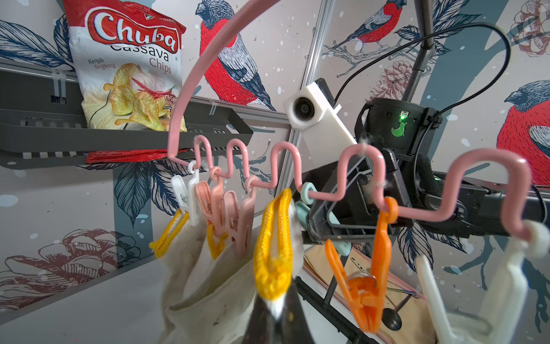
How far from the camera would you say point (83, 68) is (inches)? 11.5
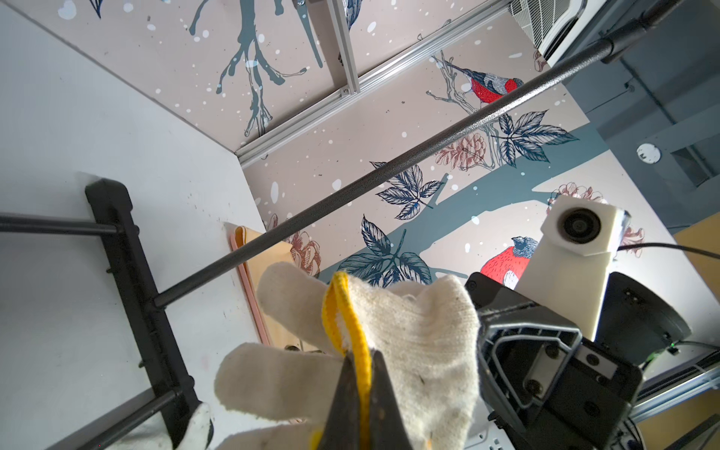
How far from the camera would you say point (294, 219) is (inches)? 11.0
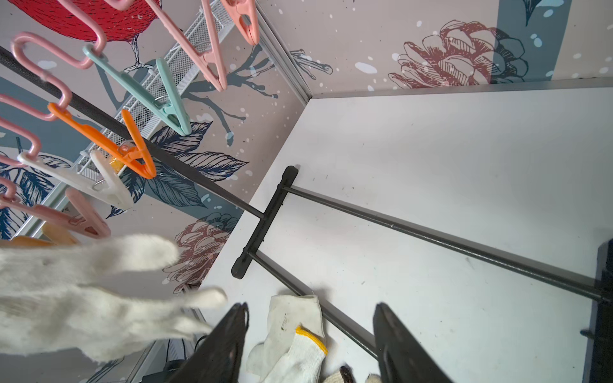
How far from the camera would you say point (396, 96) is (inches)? 21.6
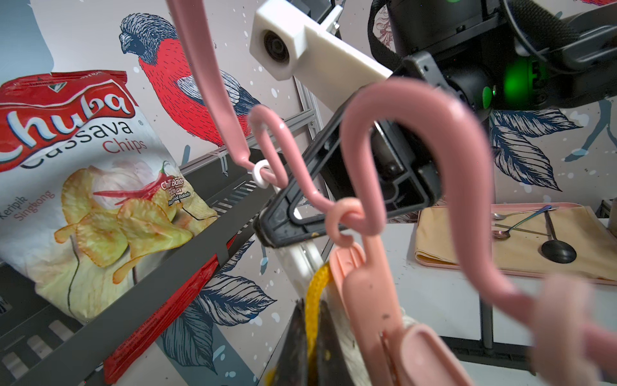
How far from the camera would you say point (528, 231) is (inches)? 21.4
